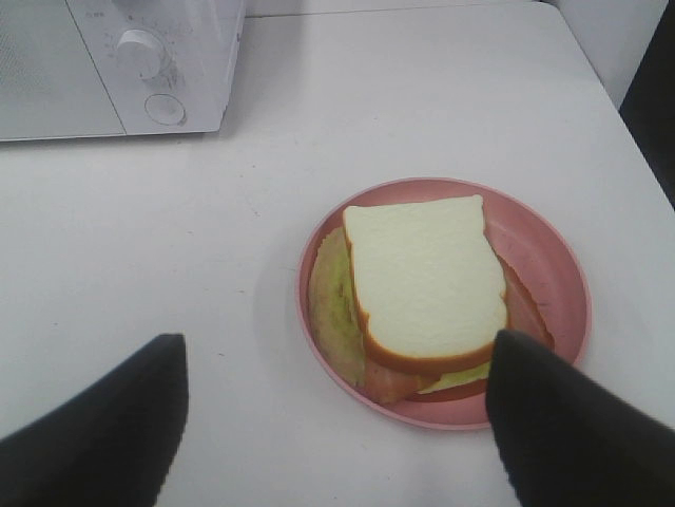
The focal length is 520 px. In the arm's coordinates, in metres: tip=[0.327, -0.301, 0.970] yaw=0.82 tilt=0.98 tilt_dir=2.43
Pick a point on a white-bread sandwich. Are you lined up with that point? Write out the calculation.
White-bread sandwich: pixel (421, 280)
Spot straight below the gripper: below the image
Gap right in the image ≈ 0.051 m
Gap up in the image ≈ 0.137 m
Image right, in the arm's axes = (cos(yaw), sin(yaw)) = (cos(0.82), sin(0.82)) = (0.682, 0.731)
Image up, in the arm's axes = (-sin(yaw), cos(yaw)) = (-0.731, 0.682)
Move = gap right × image right + gap up × image up = 0.051 × (0.682, 0.731) + 0.137 × (-0.731, 0.682) = (-0.065, 0.131) m
Target = tip + move = (0.327, -0.301) + (-0.065, 0.131) = (0.262, -0.170) m
Distance to move = √((-0.065)² + 0.131²) = 0.146 m
Lined up (within 0.02 m)? 0.146 ≥ 0.02, so no
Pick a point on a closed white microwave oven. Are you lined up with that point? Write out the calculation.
Closed white microwave oven: pixel (116, 62)
Spot straight below the gripper: below the image
Gap right in the image ≈ -0.195 m
Gap up in the image ≈ 0.342 m
Image right, in the arm's axes = (cos(yaw), sin(yaw)) = (cos(0.82), sin(0.82)) = (0.682, 0.731)
Image up, in the arm's axes = (-sin(yaw), cos(yaw)) = (-0.731, 0.682)
Move = gap right × image right + gap up × image up = -0.195 × (0.682, 0.731) + 0.342 × (-0.731, 0.682) = (-0.383, 0.091) m
Target = tip + move = (0.327, -0.301) + (-0.383, 0.091) = (-0.056, -0.210) m
Distance to move = √((-0.383)² + 0.091²) = 0.394 m
Lined up (within 0.02 m)? 0.394 ≥ 0.02, so no
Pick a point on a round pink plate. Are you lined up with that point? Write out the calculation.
Round pink plate: pixel (554, 268)
Spot straight below the gripper: below the image
Gap right in the image ≈ 0.159 m
Gap up in the image ≈ 0.168 m
Image right, in the arm's axes = (cos(yaw), sin(yaw)) = (cos(0.82), sin(0.82)) = (0.682, 0.731)
Image up, in the arm's axes = (-sin(yaw), cos(yaw)) = (-0.731, 0.682)
Move = gap right × image right + gap up × image up = 0.159 × (0.682, 0.731) + 0.168 × (-0.731, 0.682) = (-0.014, 0.231) m
Target = tip + move = (0.327, -0.301) + (-0.014, 0.231) = (0.313, -0.070) m
Distance to move = √((-0.014)² + 0.231²) = 0.231 m
Lined up (within 0.02 m)? 0.231 ≥ 0.02, so no
